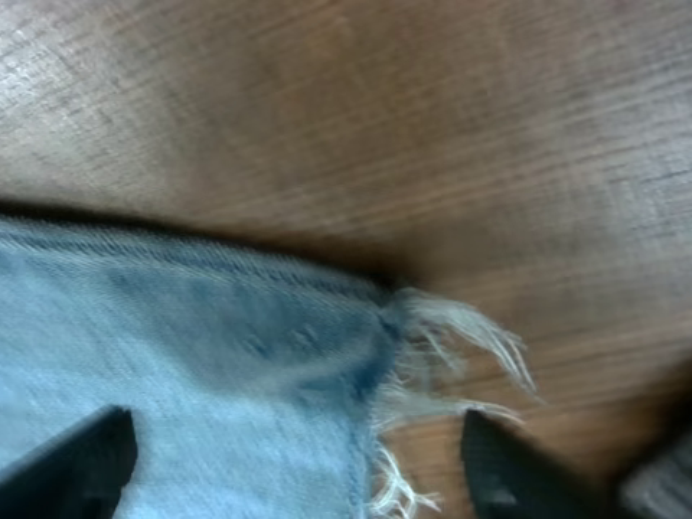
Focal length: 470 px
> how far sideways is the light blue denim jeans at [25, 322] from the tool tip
Just about 0.061 meters left.
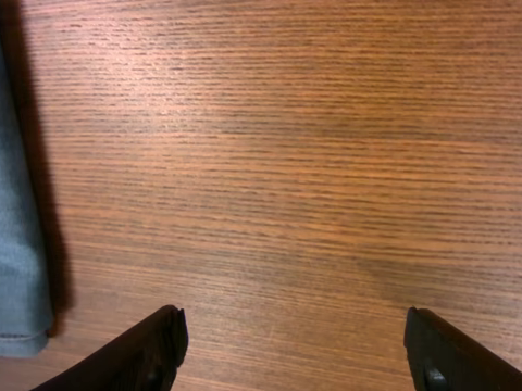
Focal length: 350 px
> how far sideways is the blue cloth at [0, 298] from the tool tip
Just about 0.169 meters left.
